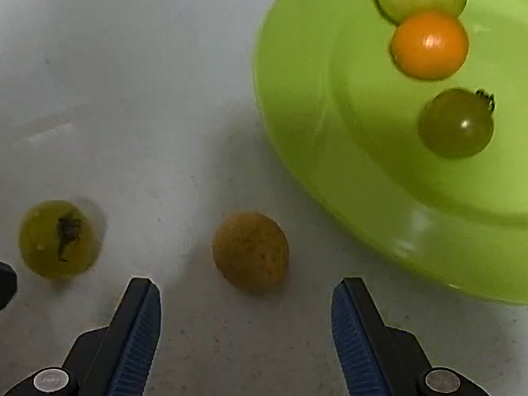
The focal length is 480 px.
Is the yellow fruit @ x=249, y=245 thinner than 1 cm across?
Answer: Nope.
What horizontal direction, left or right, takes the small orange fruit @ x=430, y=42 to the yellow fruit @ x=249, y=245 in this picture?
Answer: Left.
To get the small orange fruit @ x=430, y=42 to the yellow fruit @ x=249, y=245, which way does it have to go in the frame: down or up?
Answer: Down.
